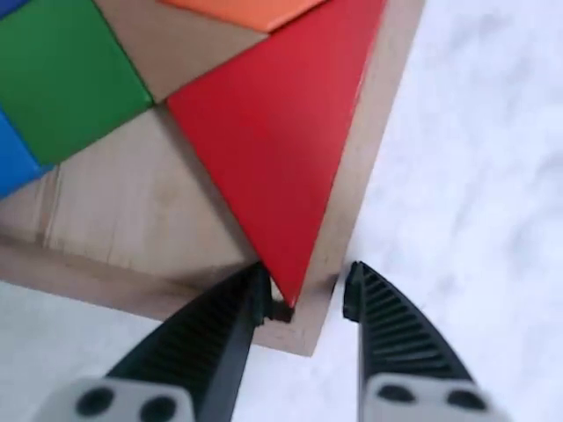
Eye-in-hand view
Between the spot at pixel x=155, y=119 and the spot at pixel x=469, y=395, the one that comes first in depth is the spot at pixel x=469, y=395.
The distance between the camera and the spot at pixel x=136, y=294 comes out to 121mm.
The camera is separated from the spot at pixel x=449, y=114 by 113mm.
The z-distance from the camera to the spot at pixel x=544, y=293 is 126mm.
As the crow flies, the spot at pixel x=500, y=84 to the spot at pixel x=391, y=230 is 51mm.
